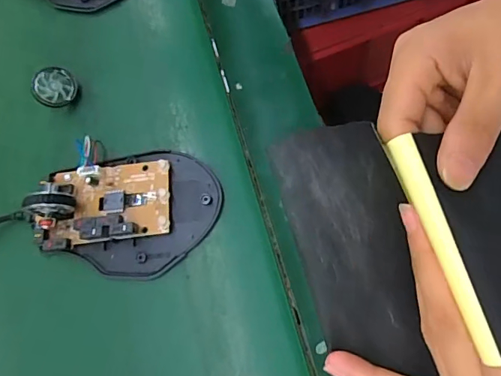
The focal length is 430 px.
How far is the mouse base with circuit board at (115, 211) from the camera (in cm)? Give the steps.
Edge pixels: (34, 239), (224, 200)
True span ~ 11.1 cm
Span in the image = sqrt((224 - 34)**2 + (239 - 200)**2) = 194 px
Distance from the camera = focal length * true span / span in the image = 430 * 11.1 / 194 = 24.6 cm
